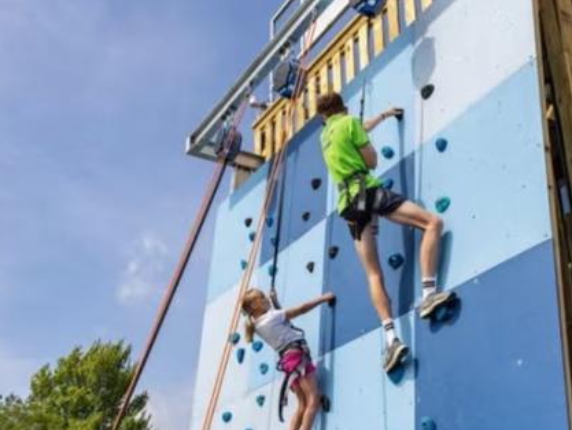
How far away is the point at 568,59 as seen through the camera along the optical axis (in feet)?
12.7

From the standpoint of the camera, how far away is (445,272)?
12.7 ft

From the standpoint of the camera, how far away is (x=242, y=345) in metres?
6.17

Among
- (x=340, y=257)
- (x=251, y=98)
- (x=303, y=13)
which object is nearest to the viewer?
(x=340, y=257)

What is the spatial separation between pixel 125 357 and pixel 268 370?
19.5 m

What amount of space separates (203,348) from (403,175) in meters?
3.45

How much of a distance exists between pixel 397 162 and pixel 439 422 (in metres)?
1.81

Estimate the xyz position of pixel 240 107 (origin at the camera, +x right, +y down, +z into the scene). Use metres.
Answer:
(-0.46, -1.11, 7.37)

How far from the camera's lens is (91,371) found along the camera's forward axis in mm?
23062

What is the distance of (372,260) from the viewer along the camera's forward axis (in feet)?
14.2

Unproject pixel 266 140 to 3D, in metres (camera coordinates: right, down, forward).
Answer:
(-0.19, -0.78, 7.41)

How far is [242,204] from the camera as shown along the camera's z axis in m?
7.18

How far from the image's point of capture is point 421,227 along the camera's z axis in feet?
13.1

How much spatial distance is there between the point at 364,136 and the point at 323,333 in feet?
4.75

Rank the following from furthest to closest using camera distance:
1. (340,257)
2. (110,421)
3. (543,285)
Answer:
(110,421) > (340,257) > (543,285)

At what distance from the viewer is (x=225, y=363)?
601cm

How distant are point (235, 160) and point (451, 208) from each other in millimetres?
3720

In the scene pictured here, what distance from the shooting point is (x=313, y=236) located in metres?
5.56

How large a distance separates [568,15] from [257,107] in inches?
150

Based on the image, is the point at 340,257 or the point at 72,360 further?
the point at 72,360

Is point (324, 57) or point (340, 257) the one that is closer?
point (340, 257)

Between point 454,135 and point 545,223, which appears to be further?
point 454,135

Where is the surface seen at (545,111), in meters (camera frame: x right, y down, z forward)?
(1.36, -0.54, 3.59)
